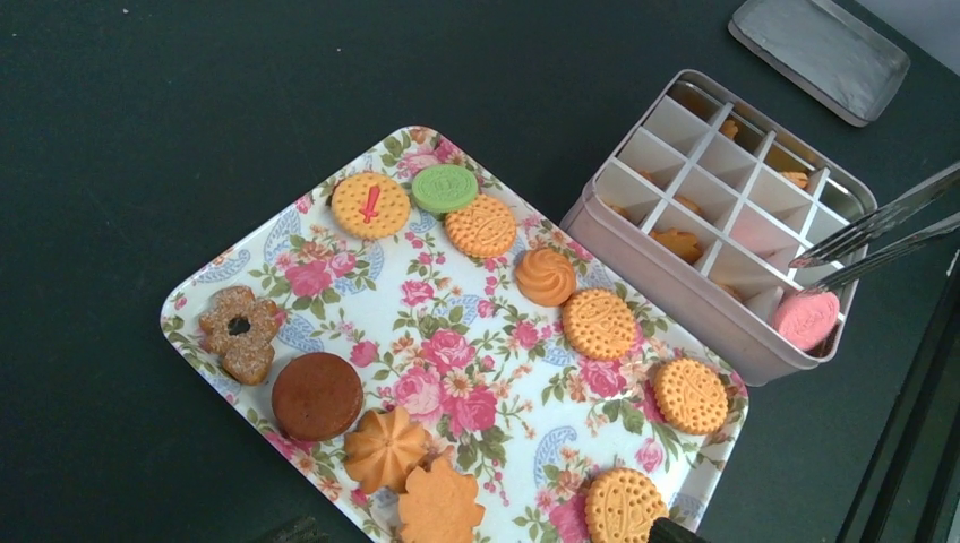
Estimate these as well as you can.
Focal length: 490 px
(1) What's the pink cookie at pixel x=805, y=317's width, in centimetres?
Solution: 3
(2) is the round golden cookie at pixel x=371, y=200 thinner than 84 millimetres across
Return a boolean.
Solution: True
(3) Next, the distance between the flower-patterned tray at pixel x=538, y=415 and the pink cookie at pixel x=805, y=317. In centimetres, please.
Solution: 17
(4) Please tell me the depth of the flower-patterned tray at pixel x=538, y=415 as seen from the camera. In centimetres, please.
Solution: 29
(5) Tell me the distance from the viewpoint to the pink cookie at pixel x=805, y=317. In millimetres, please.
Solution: 296
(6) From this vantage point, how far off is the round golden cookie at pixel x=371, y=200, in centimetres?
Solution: 31
